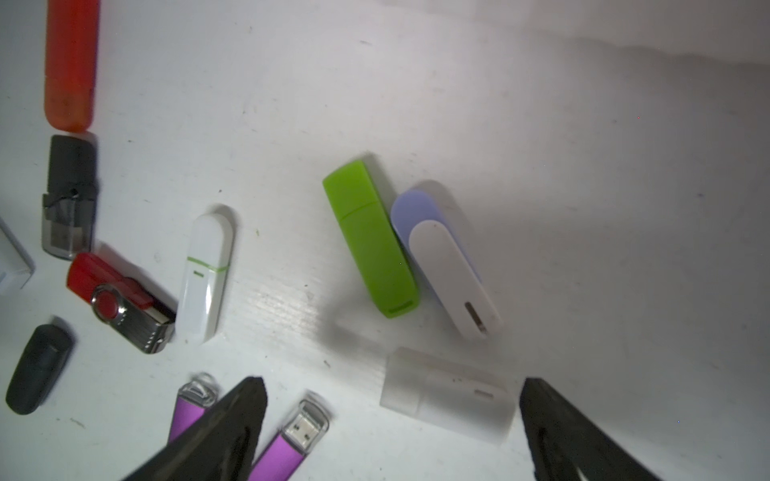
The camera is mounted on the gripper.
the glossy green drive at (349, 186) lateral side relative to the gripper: left
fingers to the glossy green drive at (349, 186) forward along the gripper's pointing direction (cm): 3.6
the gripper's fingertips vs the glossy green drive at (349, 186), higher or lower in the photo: lower
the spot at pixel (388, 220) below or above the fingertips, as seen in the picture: above
